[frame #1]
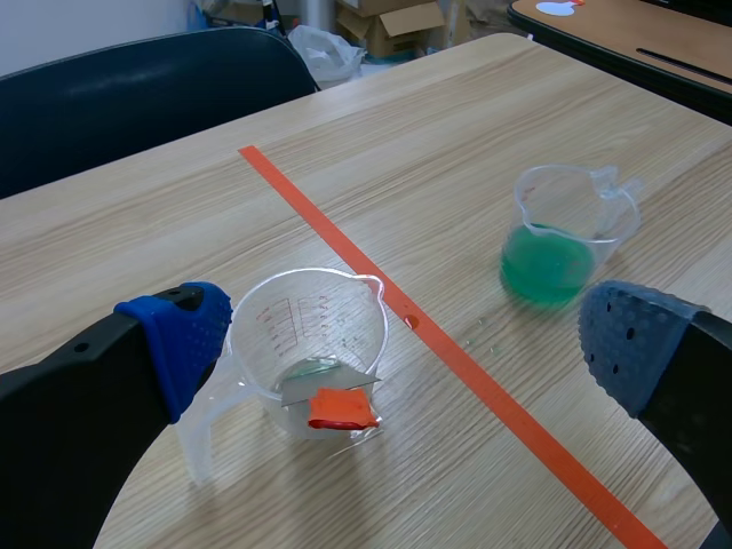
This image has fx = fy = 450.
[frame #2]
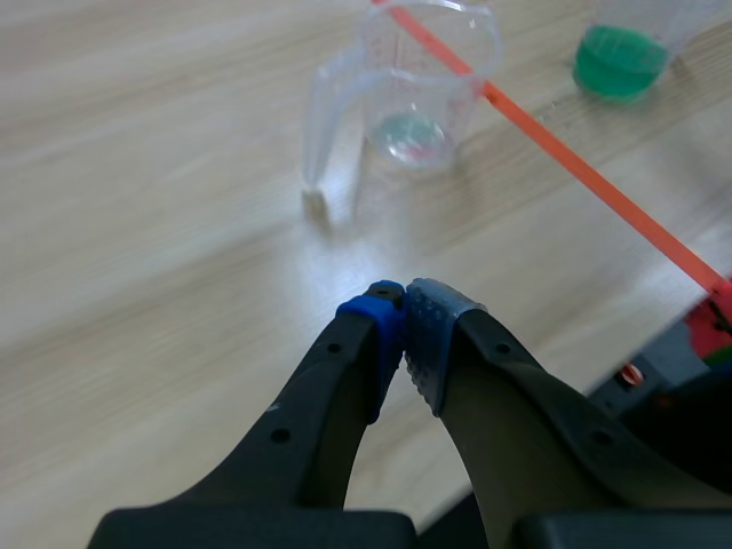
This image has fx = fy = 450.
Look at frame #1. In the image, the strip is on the right.
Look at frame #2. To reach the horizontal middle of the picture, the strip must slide left.
